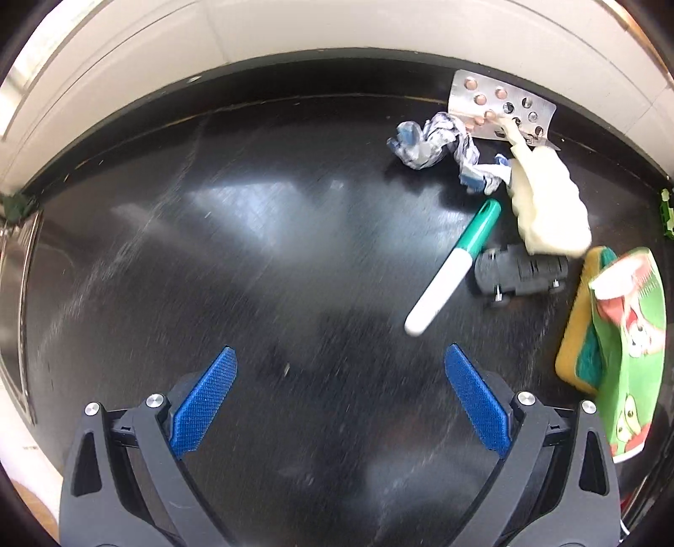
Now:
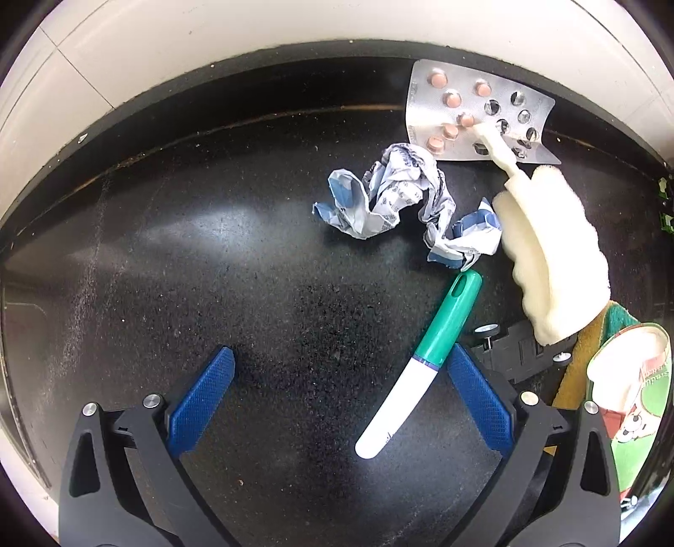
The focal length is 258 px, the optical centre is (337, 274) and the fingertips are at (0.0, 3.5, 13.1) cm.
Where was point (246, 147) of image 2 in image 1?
[334, 110]
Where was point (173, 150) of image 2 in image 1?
[273, 106]
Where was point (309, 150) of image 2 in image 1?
[382, 119]
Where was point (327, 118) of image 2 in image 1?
[395, 102]
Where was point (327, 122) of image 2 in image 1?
[395, 104]
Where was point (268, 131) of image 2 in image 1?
[353, 104]
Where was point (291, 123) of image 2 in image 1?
[370, 102]
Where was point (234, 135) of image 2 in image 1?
[326, 102]
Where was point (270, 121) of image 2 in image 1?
[354, 97]
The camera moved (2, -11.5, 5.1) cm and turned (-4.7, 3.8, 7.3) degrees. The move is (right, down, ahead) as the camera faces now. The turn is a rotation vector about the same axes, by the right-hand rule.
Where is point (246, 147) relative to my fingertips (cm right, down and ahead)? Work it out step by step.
Same point in image 1: (334, 110)
Lens distortion: too large to triangulate
Depth by eye ≈ 13.9 cm
Right of the camera ≈ -5.6 cm
Down from the camera ≈ -7.8 cm
From the fingertips = (right, down, depth) − fingertips = (-5.6, -7.8, 13.9) − (0.0, 3.5, 13.1) = (-5.6, -11.3, 0.8) cm
Between the fingers? no
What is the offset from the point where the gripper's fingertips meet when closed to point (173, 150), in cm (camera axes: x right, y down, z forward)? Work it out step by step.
Same point in image 1: (273, 106)
Lens distortion: too large to triangulate
Depth by eye ≈ 14.1 cm
Right of the camera ≈ -11.7 cm
Down from the camera ≈ -8.8 cm
From the fingertips = (right, down, depth) − fingertips = (-11.7, -8.8, 14.1) − (0.0, 3.5, 13.1) = (-11.7, -12.3, 1.0) cm
Between the fingers? no
